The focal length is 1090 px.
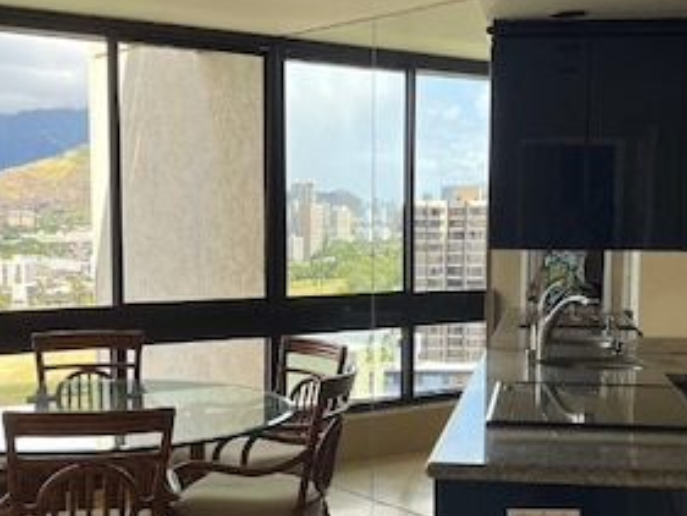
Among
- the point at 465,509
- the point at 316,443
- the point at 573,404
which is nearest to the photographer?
the point at 465,509

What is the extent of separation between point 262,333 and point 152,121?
1332 millimetres

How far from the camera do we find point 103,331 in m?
5.38

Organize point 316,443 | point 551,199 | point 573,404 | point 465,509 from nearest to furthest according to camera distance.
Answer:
point 465,509 → point 573,404 → point 316,443 → point 551,199

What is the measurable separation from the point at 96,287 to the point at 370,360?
5.08 ft

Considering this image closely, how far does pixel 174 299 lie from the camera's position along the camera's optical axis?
6.06 metres

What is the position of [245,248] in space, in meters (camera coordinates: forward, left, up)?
(6.33, 0.56, 0.05)

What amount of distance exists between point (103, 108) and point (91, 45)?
12.7 inches

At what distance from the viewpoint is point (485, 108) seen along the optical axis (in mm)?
4901

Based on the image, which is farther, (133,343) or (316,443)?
(133,343)

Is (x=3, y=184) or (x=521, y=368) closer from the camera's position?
(x=521, y=368)

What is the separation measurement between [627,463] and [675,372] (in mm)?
1468

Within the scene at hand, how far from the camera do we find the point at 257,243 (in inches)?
251

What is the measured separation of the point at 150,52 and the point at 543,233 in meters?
2.54

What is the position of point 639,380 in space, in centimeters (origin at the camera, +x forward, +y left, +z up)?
(367, -102, -42)

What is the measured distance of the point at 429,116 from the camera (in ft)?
18.7

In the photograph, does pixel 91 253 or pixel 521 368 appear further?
pixel 91 253

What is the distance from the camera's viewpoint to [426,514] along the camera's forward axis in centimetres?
544

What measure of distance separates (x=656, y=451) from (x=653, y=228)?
6.51 ft

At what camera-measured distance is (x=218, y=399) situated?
14.5 ft

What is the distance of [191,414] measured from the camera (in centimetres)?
410

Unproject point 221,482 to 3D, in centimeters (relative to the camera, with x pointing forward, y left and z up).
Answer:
(409, 46, -85)

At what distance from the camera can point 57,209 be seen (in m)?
5.73
